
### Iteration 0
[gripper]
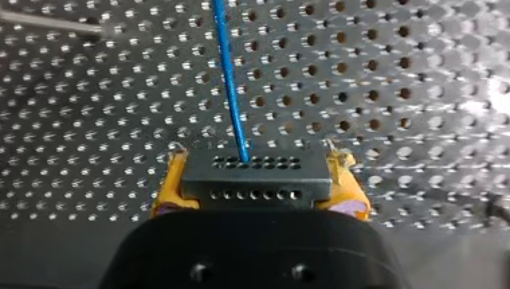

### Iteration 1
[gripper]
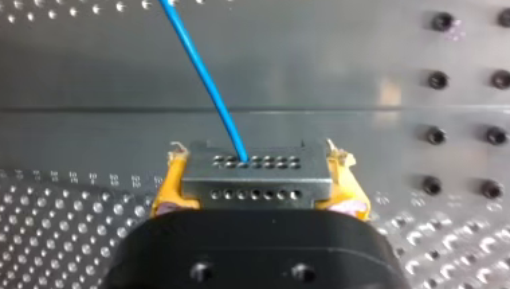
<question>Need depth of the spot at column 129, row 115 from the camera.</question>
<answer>It's 29.4 cm away.</answer>
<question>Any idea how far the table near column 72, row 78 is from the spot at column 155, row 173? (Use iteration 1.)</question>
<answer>9.3 cm</answer>
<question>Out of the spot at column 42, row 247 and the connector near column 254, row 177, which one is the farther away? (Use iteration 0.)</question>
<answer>The more distant is the spot at column 42, row 247.</answer>
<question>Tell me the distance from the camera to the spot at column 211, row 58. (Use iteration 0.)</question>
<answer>The depth is 29.4 cm.</answer>
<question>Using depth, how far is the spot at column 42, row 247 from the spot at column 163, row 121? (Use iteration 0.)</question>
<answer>17.0 cm or so.</answer>
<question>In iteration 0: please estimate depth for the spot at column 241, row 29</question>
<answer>The spot at column 241, row 29 sits about 28.5 cm away.</answer>
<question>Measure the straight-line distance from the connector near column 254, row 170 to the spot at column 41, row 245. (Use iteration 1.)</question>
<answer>I get 32.3 cm.</answer>
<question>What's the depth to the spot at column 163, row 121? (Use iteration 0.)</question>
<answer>31.2 cm or so.</answer>
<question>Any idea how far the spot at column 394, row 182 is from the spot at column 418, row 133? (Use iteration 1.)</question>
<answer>Approximately 3.3 cm.</answer>
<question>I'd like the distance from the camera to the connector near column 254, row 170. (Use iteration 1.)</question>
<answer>The depth is 11.9 cm.</answer>
